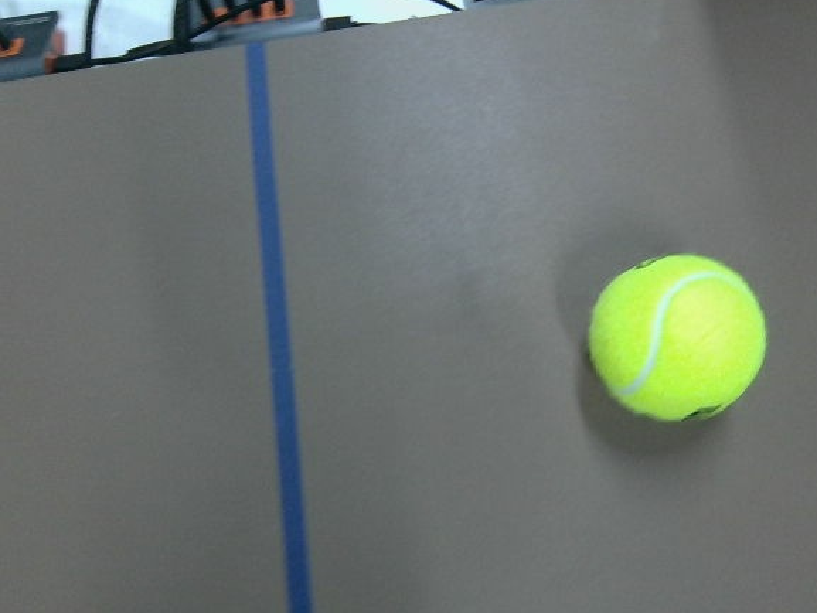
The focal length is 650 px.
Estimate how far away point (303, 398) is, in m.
0.300
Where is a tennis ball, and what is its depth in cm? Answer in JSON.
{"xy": [677, 340], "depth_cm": 24.9}
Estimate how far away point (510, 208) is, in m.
0.320
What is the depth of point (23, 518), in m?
0.287
